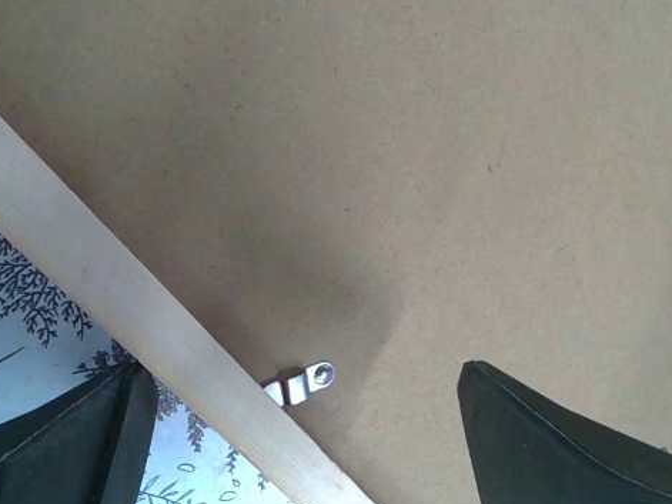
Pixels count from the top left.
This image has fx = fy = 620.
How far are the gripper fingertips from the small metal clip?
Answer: 0.7 inches
